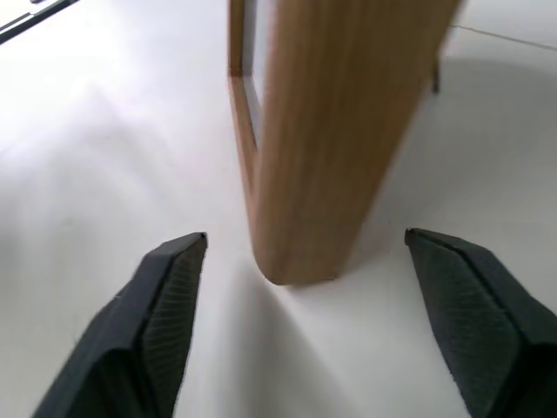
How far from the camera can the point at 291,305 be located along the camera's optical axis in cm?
11.4

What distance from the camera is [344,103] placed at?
6.4 cm

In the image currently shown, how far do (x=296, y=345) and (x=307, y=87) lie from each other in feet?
0.253

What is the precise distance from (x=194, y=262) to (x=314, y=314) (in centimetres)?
4.5

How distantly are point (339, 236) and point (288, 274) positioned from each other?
0.070 ft

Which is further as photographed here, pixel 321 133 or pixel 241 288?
pixel 241 288

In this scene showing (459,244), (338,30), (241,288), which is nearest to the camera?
(338,30)

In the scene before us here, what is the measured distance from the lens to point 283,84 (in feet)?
0.208

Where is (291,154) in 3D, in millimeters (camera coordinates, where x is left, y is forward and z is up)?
(-4, 71, 11)

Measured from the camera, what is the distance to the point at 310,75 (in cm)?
6.2

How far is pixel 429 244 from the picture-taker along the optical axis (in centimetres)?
8.7

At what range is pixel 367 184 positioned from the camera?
76mm

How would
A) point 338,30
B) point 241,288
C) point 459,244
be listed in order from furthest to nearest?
point 241,288
point 459,244
point 338,30

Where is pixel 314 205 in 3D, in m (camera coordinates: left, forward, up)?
(-0.010, 0.083, 0.001)

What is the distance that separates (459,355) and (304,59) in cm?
7.0

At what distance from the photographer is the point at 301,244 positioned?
0.094 meters

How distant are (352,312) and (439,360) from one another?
2.7 centimetres

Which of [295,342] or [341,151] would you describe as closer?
[341,151]

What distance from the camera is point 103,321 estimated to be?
0.061 m

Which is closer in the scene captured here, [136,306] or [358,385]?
[136,306]

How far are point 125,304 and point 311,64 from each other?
0.055 m

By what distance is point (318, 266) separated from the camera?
0.321 ft

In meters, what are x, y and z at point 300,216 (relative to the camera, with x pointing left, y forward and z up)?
(-0.007, 0.087, -0.002)
